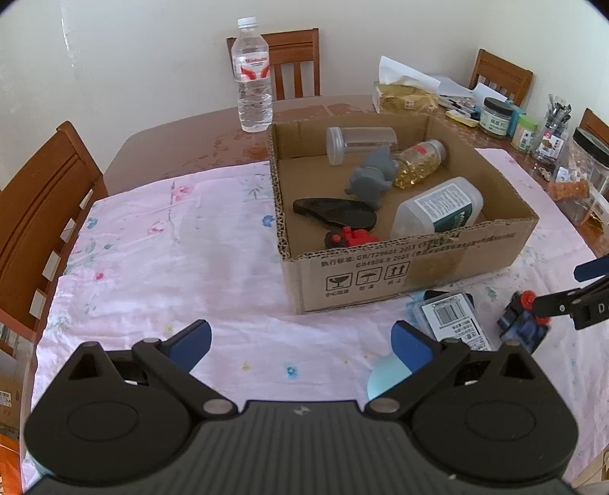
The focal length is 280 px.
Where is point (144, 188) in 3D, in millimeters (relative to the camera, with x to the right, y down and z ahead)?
(-242, -104, 380)

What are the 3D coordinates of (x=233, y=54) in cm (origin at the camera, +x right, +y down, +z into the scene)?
(-11.5, -34.2, 38.2)

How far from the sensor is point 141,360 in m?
0.077

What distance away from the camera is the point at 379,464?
41 millimetres

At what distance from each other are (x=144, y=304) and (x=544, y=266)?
462 millimetres

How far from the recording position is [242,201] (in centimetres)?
34.7

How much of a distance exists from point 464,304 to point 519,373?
163mm

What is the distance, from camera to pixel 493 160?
1.341 ft

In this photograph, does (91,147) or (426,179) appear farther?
(91,147)

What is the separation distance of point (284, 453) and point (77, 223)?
485 millimetres

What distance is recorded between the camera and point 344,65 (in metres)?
1.091

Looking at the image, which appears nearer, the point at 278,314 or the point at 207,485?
the point at 207,485

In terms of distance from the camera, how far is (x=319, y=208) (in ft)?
0.936

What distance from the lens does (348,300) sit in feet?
0.773

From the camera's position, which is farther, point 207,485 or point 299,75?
point 299,75

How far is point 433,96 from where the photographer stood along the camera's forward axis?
0.471 meters

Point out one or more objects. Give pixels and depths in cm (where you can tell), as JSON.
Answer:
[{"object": "clear jar", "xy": [358, 143]}, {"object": "barcode-labelled case", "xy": [455, 320], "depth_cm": 20.8}, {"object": "gold-filled bottle", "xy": [419, 162], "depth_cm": 30.9}, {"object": "white bottle", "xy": [438, 209], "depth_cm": 21.4}, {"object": "red toy", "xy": [350, 238]}, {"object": "open cardboard box", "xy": [400, 274], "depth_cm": 22.0}]

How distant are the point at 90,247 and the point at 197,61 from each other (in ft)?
3.435
